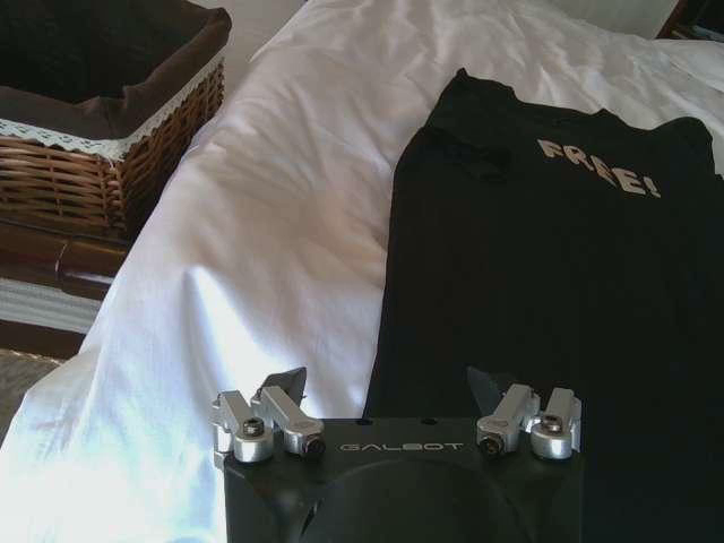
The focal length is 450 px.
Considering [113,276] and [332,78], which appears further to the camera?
[332,78]

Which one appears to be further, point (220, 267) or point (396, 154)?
point (396, 154)

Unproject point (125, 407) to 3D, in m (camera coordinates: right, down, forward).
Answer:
(-0.112, 0.062, 0.209)

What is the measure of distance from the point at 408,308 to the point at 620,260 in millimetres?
257

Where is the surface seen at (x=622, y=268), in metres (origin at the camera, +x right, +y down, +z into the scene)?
(0.249, -0.008, 0.426)

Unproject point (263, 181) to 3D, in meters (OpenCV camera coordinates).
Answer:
(-0.079, -0.075, 0.350)

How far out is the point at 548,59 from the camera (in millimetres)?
955

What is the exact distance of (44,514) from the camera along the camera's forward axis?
0.187 m

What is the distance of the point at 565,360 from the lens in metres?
0.326

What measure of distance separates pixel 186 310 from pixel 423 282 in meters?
0.171

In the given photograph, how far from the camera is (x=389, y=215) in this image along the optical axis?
0.408 meters

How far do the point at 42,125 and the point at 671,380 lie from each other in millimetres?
517

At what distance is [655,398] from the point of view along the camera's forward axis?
324 mm

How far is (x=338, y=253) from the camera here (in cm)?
33.0

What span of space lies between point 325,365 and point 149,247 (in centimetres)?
12.4

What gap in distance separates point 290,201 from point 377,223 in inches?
3.14

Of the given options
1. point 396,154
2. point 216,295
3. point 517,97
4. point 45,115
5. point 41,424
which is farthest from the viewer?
point 517,97

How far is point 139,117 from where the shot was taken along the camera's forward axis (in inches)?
14.63

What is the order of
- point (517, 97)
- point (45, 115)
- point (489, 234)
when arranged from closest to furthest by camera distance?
1. point (45, 115)
2. point (489, 234)
3. point (517, 97)

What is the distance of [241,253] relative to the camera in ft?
0.878

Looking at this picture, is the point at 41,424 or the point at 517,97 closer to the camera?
the point at 41,424

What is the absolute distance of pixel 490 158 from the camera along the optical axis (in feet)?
1.626

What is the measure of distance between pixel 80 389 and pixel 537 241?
0.377 meters
